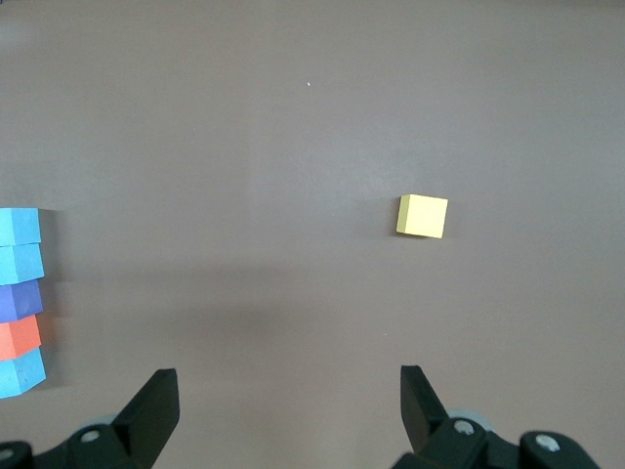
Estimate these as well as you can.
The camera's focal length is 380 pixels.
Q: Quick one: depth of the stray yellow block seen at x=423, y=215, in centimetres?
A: Estimated at 59.0 cm.
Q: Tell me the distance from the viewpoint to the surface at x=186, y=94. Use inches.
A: I'd estimate 24.7 in.
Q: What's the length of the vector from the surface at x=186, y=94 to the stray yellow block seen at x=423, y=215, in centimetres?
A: I'd say 43.7 cm.
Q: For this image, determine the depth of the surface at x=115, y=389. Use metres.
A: Estimated at 0.666 m.
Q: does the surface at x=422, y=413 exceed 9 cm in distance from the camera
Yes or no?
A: yes
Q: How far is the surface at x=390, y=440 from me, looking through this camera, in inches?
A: The camera is 26.8 in from the surface at x=390, y=440.
